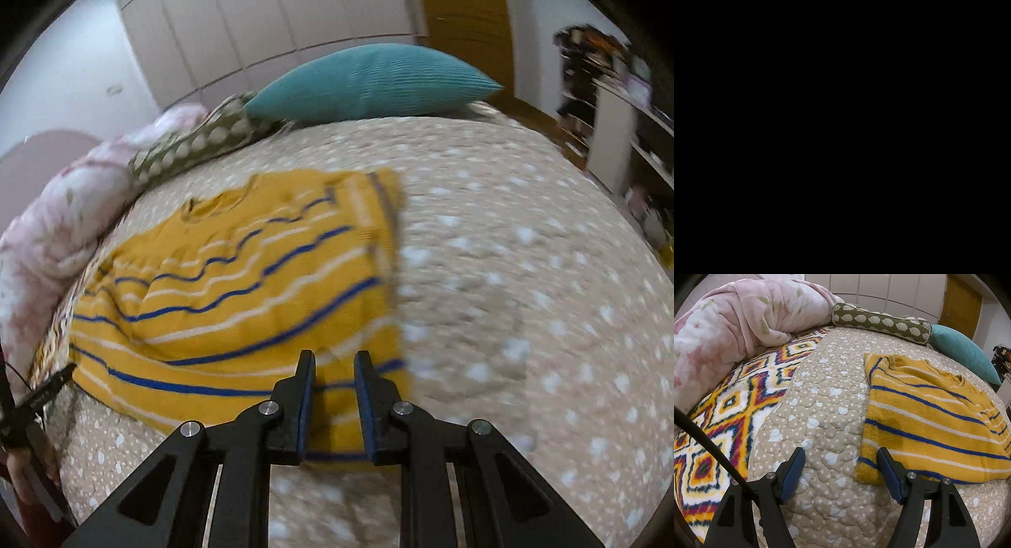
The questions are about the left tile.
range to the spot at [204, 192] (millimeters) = 379
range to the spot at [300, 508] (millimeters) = 100
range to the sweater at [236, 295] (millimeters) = 156
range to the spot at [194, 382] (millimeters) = 132
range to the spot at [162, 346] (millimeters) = 152
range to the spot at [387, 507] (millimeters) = 93
